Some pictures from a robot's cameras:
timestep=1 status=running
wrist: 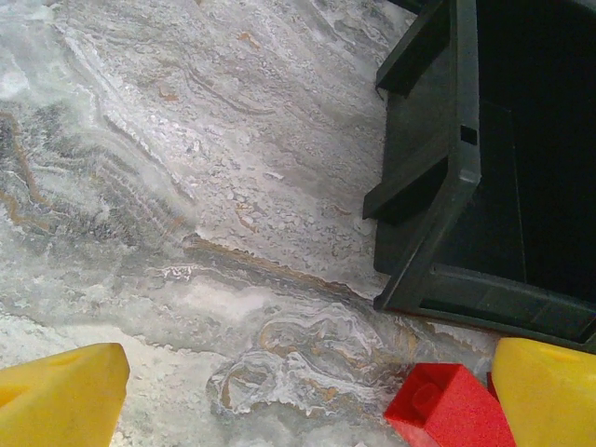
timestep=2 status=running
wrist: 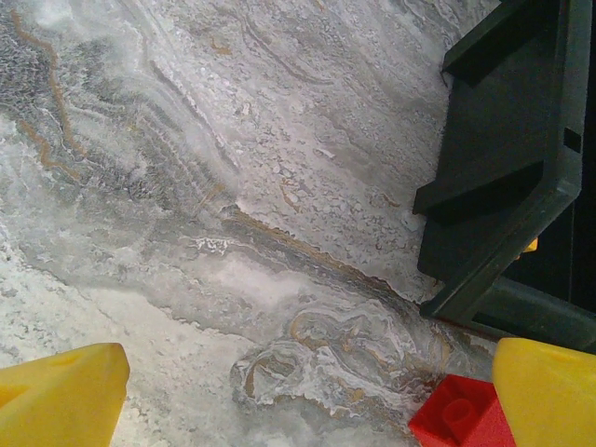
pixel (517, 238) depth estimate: 0.116 m.
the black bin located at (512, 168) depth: 0.124 m.
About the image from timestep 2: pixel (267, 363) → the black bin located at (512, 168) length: 0.115 m.
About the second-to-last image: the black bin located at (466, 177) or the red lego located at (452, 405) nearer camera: The black bin.
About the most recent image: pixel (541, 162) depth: 0.114 m.
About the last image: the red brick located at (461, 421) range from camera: 0.140 m.
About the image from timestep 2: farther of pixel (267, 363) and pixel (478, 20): Pixel (478, 20).
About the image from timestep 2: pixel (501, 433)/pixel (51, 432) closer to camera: Pixel (51, 432).
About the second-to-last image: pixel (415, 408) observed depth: 0.154 m.
